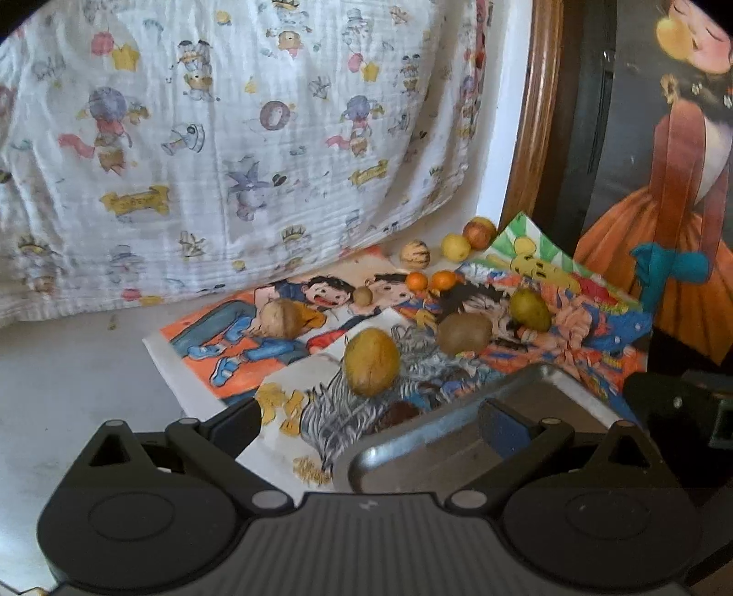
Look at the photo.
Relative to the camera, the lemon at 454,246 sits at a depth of 62.0 centimeters.
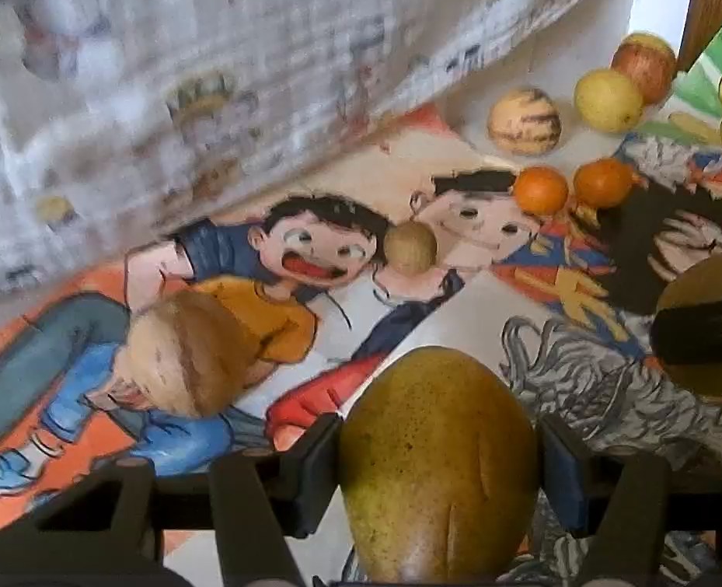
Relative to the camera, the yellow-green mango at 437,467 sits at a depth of 12.0 centimeters.
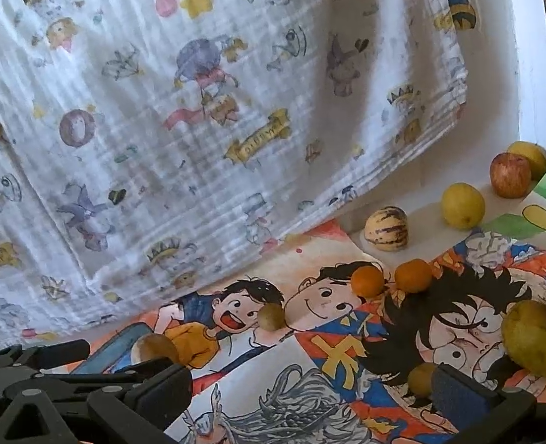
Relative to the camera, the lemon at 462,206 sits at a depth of 39.7 centimeters.
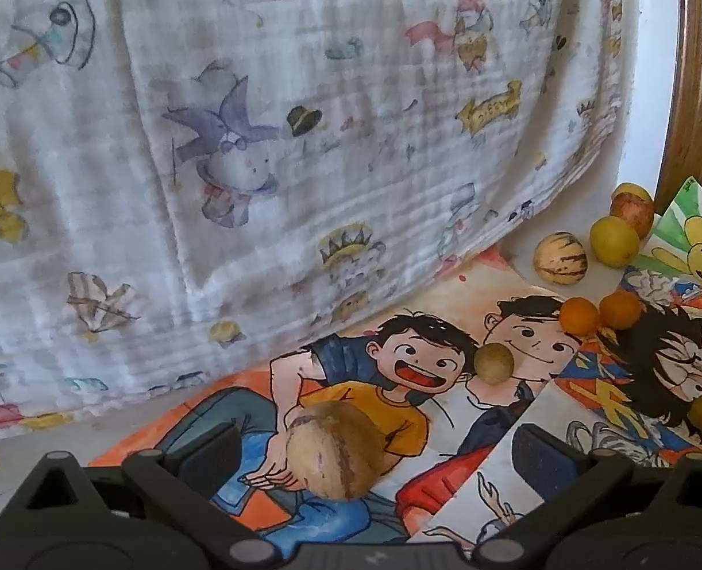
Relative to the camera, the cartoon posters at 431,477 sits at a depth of 20.7 centimeters.
